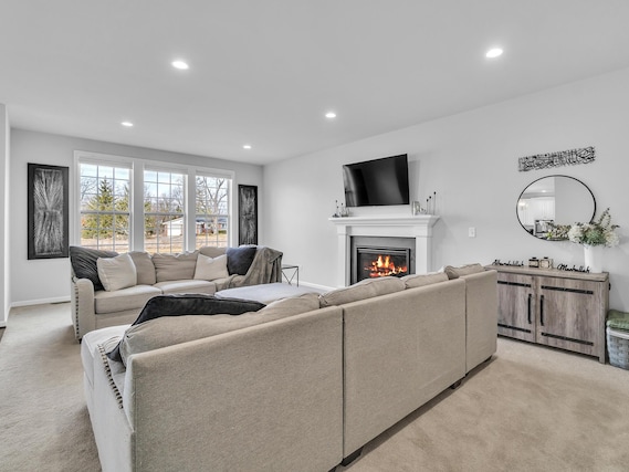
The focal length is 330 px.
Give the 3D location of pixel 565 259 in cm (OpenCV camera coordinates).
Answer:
(259, 24, 335)

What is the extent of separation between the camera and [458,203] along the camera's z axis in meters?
4.21

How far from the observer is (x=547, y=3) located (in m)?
2.10

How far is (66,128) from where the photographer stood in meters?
5.03

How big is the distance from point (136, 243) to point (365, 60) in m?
5.11

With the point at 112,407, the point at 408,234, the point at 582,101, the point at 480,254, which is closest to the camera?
the point at 112,407

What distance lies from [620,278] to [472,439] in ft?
7.91

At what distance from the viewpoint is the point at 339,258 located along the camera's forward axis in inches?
225

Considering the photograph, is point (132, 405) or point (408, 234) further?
point (408, 234)

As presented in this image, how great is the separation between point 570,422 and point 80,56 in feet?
14.7

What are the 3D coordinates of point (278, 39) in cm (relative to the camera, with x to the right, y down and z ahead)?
(-27, -150, 257)

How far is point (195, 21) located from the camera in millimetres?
2367

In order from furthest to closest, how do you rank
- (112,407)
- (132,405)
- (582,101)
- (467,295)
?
(582,101) > (467,295) > (112,407) > (132,405)

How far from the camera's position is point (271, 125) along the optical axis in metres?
4.71

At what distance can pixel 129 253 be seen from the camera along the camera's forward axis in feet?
14.5

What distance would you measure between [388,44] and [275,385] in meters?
2.57

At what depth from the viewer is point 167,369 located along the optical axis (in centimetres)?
109

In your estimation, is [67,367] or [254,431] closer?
[254,431]

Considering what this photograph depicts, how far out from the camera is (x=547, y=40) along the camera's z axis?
2503 millimetres

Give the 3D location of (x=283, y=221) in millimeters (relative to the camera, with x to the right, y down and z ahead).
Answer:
(-645, -306, 7133)

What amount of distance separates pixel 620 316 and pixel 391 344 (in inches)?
97.1

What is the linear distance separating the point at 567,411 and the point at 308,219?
4.97m

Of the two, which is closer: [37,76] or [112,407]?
[112,407]
